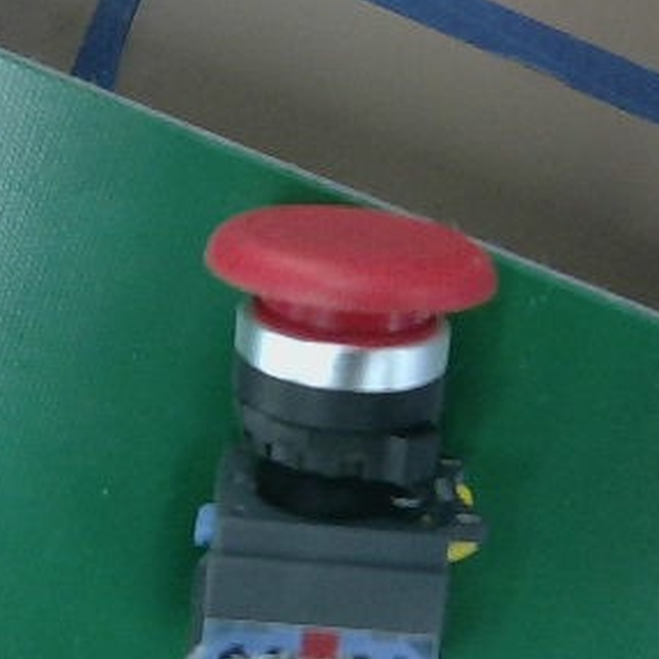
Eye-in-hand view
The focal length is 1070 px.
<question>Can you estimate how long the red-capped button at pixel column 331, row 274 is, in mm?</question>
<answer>Around 42 millimetres.</answer>
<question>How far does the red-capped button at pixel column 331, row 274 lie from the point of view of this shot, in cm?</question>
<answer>Around 14.4 centimetres.</answer>
